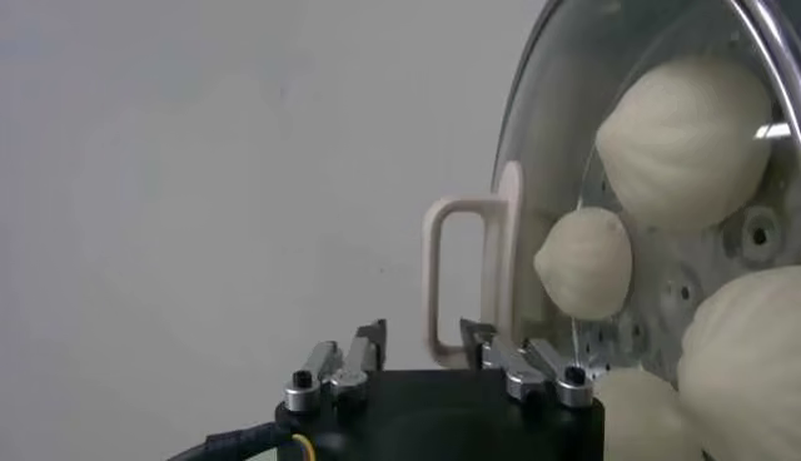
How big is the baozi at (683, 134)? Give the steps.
Real size ≈ 7.3 cm
Opposite edges: (643, 75), (736, 210)
Size in pixels = √((736 − 643)² + (210 − 75)²) = 164 px
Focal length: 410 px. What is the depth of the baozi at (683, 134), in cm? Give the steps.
Depth = focal length × real size ÷ size in pixels = 410 × 7.3 ÷ 164 = 18.2 cm
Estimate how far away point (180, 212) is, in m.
0.529
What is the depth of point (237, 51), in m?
0.501
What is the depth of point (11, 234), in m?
0.525
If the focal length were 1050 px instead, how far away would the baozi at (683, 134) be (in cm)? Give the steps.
Depth = focal length × real size ÷ size in pixels = 1050 × 7.3 ÷ 164 = 46.7 cm
